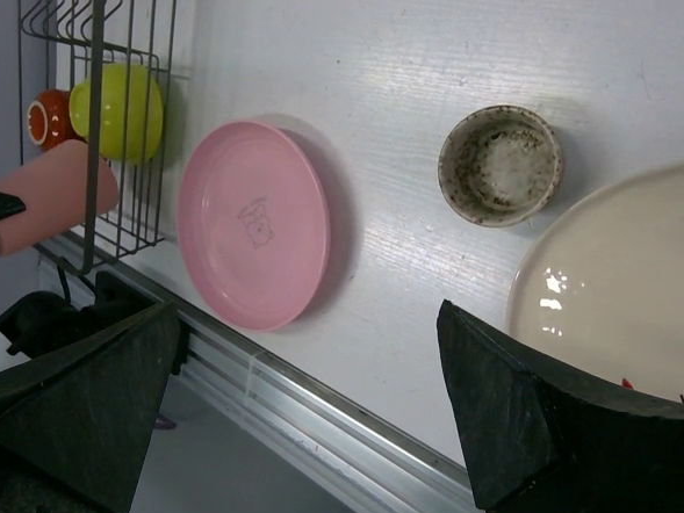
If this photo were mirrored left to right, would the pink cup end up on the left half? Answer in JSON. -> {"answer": "no"}
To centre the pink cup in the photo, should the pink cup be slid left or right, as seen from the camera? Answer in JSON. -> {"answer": "right"}
